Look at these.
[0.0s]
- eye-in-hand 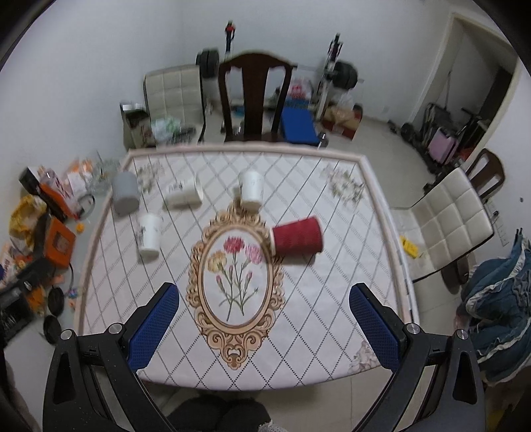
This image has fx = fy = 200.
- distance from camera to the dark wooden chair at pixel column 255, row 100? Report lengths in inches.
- 41.2 inches
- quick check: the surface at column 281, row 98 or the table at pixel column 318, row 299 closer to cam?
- The table at pixel column 318, row 299
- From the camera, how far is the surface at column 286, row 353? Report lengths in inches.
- 14.3 inches
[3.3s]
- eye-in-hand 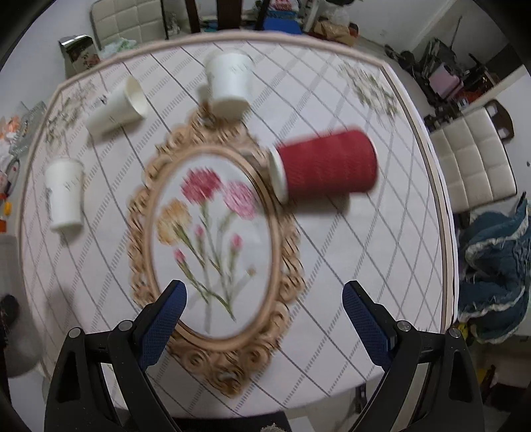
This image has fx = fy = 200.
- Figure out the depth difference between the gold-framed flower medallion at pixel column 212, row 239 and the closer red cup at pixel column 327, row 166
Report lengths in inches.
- 1.6 inches
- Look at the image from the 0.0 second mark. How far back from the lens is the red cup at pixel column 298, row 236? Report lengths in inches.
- 16.8 inches
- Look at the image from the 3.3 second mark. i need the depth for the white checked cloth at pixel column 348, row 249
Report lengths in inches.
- 10.0 inches
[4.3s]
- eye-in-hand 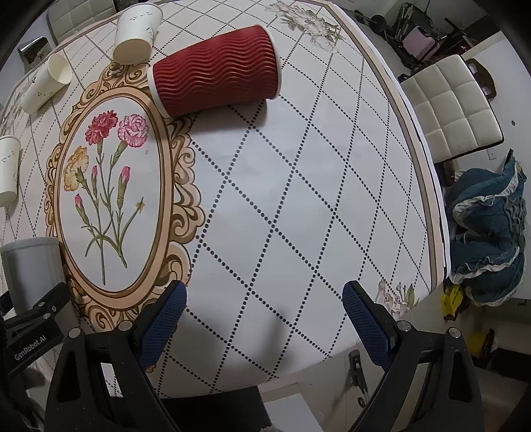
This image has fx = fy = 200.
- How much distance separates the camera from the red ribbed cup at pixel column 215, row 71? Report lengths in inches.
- 5.0 inches
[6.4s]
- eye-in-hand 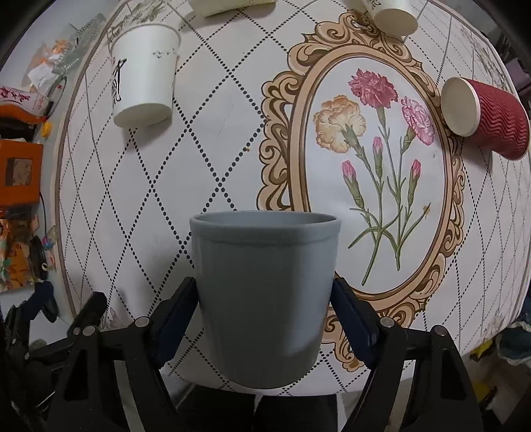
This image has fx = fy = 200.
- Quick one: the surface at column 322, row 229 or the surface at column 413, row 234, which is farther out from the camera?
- The surface at column 413, row 234
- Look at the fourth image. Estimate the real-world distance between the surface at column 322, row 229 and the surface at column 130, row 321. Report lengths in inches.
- 9.5 inches
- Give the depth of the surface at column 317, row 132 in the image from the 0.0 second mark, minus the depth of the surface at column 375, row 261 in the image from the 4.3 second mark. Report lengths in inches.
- 67.6 inches
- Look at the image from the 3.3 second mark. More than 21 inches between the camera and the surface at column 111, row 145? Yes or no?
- No
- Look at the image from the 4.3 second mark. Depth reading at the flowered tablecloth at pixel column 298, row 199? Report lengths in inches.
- 7.9 inches
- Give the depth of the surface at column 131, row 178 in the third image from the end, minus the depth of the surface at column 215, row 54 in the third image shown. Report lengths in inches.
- 4.3 inches
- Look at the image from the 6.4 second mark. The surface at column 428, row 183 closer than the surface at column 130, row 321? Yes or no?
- Yes
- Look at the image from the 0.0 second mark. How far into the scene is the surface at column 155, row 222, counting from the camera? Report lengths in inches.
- 17.1 inches
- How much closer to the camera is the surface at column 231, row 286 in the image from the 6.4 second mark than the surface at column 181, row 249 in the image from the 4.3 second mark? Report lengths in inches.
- 3.7 inches
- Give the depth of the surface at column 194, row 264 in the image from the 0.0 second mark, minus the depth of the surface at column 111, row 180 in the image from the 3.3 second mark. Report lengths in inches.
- 8.9 inches
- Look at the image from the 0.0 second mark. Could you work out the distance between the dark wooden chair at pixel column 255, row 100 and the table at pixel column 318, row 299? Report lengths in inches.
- 43.8 inches
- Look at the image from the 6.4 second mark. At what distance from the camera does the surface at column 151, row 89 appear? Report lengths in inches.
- 4.5 inches
